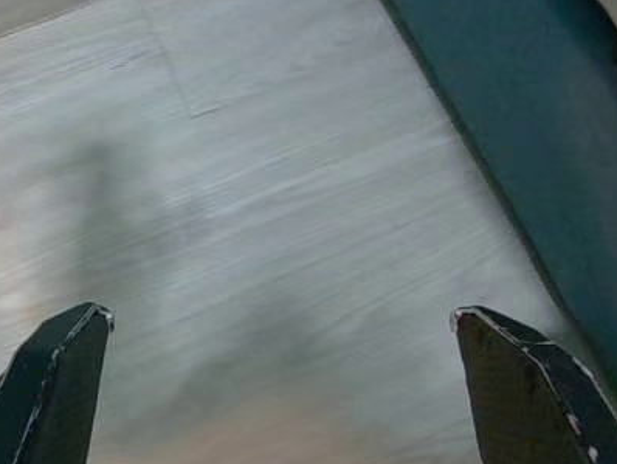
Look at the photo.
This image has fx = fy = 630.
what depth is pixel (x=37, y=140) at Roughly 60.4 cm.
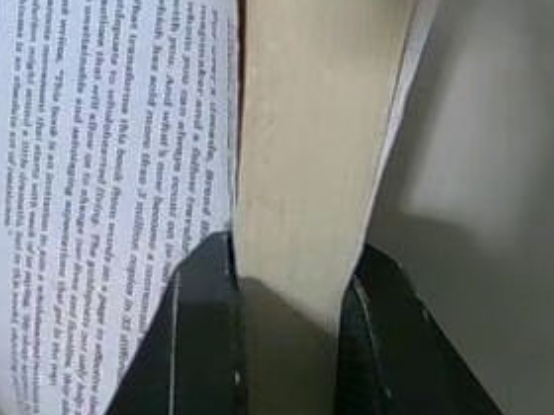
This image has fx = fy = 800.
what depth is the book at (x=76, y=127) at Roughly 12.0 cm.
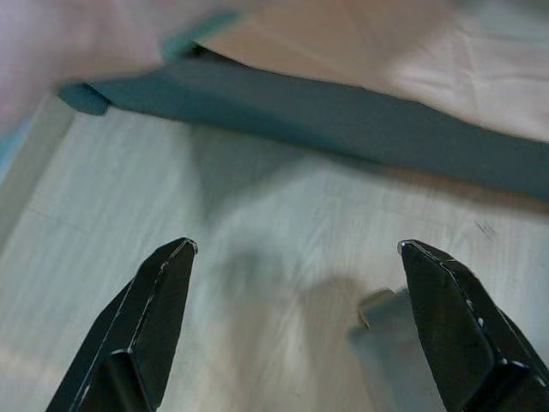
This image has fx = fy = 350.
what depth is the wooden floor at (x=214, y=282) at Roughly 53.7 cm.
